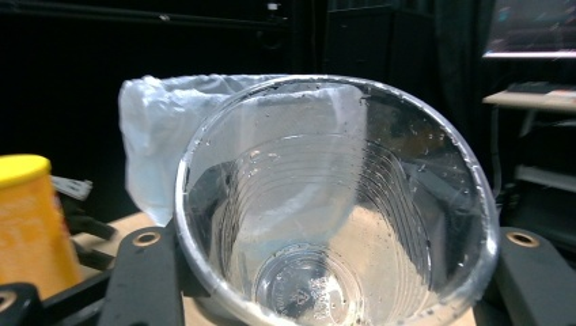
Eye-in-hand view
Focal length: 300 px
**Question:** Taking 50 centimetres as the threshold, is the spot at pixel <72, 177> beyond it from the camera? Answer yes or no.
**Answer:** Yes

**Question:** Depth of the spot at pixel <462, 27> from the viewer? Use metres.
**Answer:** 2.002

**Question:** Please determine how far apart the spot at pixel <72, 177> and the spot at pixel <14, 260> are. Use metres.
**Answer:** 0.934

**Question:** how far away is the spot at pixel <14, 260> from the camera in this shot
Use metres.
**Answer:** 0.256

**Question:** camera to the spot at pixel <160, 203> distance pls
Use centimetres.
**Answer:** 26.8

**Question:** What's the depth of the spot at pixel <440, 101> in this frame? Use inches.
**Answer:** 84.7

